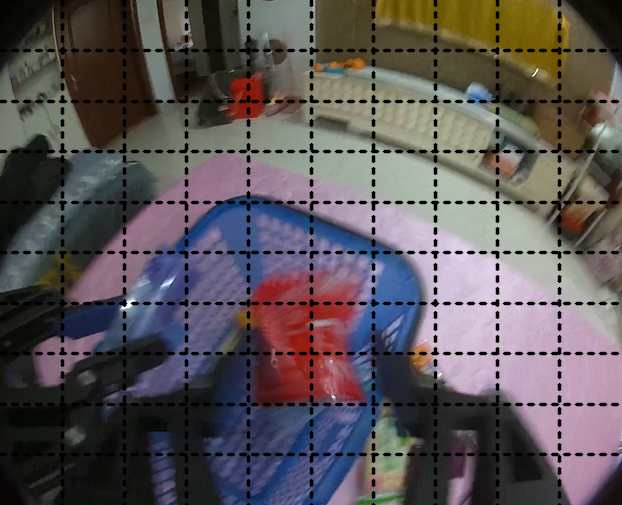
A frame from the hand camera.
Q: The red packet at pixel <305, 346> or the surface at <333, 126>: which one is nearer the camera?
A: the red packet at pixel <305, 346>
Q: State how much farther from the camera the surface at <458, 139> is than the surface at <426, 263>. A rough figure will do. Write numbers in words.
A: eighty centimetres
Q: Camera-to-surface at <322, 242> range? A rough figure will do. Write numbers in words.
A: twenty-one centimetres
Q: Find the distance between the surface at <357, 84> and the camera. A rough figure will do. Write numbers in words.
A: one hundred nineteen centimetres
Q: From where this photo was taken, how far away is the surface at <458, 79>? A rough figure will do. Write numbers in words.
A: one hundred nine centimetres
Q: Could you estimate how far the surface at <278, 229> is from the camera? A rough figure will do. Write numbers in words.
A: twenty-three centimetres
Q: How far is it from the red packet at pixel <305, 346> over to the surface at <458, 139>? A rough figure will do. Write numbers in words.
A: one hundred forty-eight centimetres
